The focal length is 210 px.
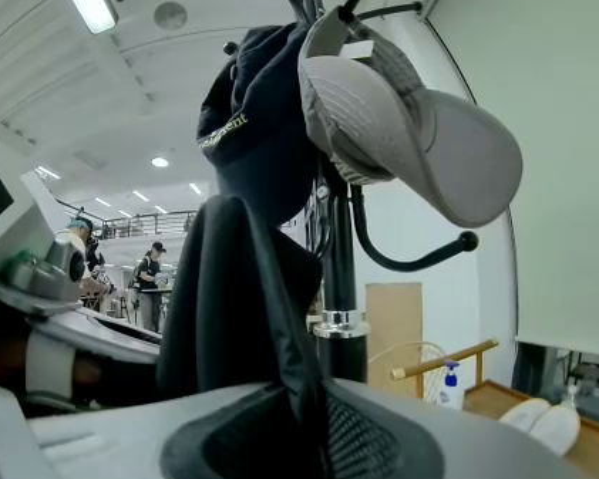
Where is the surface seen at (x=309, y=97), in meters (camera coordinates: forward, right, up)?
(0.147, 0.007, 0.105)

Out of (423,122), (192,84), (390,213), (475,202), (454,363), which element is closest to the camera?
(475,202)

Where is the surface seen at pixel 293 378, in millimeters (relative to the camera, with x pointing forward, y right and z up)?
(86, -3, -64)

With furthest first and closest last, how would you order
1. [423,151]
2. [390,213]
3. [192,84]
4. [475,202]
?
[192,84], [390,213], [475,202], [423,151]

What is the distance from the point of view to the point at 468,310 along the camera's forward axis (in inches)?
24.74

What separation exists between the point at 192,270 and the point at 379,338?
1.412 m

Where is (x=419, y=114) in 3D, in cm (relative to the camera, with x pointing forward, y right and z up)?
(17.7, 11.0, 12.2)

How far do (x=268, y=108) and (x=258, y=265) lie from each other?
0.151 metres

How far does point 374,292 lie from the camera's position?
1.376m

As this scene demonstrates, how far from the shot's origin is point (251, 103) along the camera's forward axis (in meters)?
0.174

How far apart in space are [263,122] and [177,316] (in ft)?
0.555

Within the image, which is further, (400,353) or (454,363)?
(400,353)

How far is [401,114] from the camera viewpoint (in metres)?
0.075

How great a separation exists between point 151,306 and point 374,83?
11.862ft

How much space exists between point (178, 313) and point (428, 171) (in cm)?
12.7

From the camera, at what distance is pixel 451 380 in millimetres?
356

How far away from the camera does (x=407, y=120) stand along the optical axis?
0.075 meters

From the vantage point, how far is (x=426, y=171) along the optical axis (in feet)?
0.264

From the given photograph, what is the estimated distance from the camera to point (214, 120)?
237 mm

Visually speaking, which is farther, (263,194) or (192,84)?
(192,84)

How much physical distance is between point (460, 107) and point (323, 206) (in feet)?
0.484

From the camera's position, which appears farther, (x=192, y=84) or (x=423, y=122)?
(x=192, y=84)

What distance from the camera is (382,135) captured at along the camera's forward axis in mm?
95
